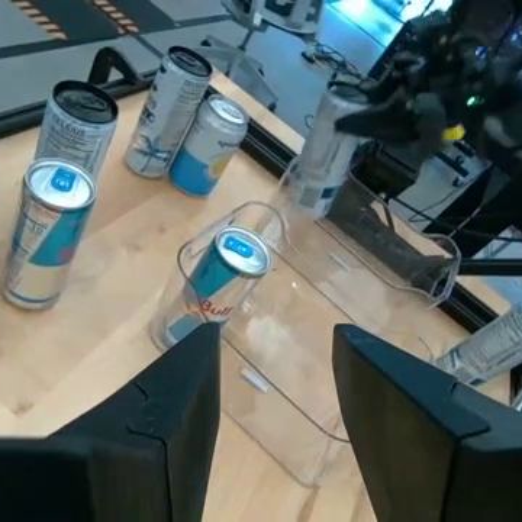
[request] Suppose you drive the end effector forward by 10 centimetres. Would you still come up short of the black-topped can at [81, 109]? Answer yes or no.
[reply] yes
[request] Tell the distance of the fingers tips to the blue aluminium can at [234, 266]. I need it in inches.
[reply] 10.4 inches
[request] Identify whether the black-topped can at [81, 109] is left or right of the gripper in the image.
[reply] left
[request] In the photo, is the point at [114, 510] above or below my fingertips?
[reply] below
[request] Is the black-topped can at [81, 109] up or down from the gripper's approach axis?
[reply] up
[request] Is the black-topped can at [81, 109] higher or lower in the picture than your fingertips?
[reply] higher
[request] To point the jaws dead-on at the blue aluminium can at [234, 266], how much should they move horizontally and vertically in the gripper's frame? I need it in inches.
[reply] 0.5 inches left; 2.9 inches down
